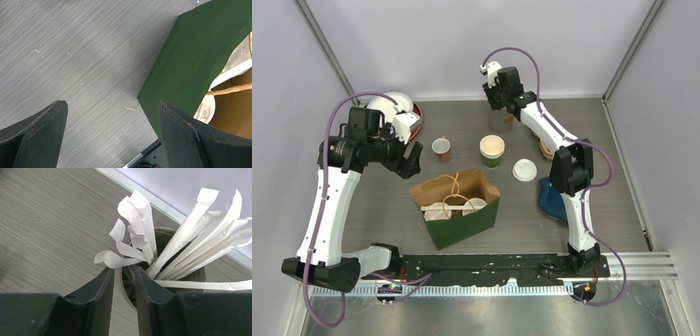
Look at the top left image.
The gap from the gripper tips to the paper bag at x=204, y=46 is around 13 centimetres.
